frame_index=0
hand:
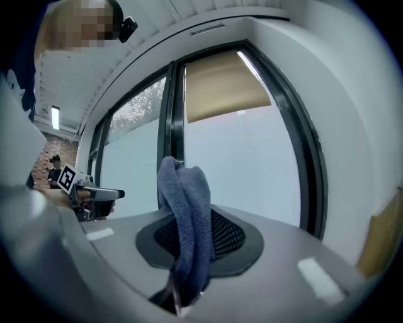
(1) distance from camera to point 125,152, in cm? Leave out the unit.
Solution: 88.1
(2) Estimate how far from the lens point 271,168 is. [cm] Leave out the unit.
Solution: 43.2
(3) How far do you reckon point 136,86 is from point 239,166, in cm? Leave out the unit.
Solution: 170.0
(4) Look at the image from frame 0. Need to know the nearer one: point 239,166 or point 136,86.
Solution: point 239,166
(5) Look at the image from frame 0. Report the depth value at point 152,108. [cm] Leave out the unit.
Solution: 85.1
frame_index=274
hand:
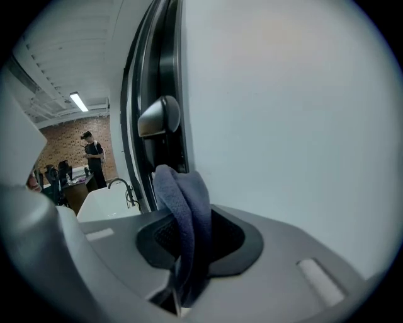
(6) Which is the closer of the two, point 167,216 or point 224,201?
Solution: point 167,216
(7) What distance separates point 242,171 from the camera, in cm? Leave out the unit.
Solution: 9.2
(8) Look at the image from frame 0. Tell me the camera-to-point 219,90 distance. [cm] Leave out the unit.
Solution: 59.3
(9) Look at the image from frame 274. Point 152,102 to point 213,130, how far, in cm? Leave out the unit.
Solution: 14.2
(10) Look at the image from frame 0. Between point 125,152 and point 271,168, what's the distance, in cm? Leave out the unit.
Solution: 130.2
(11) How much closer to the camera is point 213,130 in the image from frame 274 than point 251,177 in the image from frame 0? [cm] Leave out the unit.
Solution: 35.3
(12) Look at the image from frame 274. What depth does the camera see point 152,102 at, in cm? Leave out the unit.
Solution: 15.5
